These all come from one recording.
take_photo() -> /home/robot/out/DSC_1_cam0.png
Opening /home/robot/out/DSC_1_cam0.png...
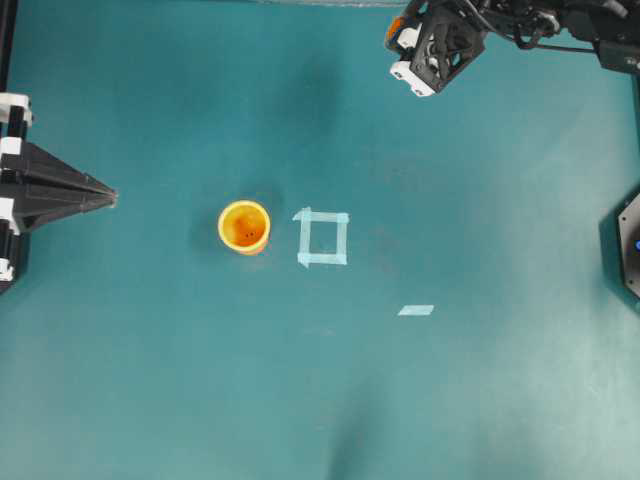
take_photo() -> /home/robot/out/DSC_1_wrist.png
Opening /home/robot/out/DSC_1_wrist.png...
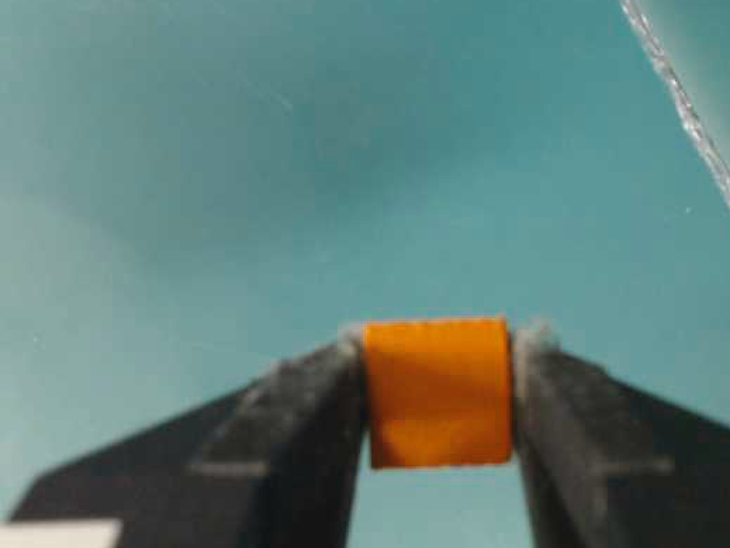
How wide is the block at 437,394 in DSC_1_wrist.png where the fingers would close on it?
Approx. 2.2 centimetres
